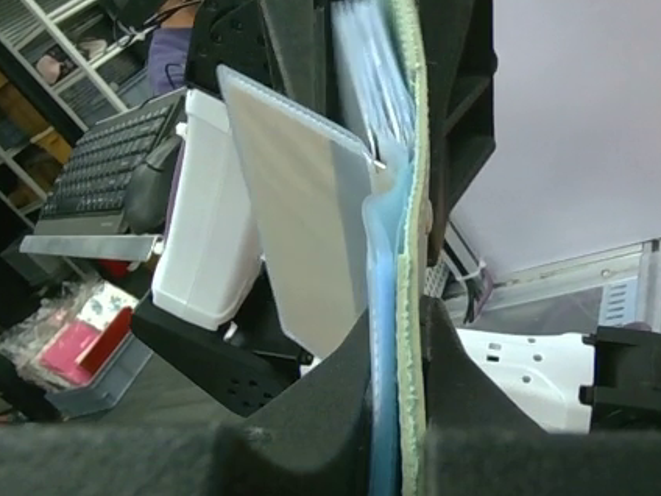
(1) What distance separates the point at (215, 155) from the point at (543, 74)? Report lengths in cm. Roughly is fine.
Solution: 39cm
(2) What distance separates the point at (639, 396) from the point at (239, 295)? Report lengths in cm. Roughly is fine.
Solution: 26cm
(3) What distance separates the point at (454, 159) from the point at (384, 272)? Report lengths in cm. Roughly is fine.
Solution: 12cm
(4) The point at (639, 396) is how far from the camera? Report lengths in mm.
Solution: 389mm
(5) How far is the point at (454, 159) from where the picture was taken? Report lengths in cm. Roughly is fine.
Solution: 22cm
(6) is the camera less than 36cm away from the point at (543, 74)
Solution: nope
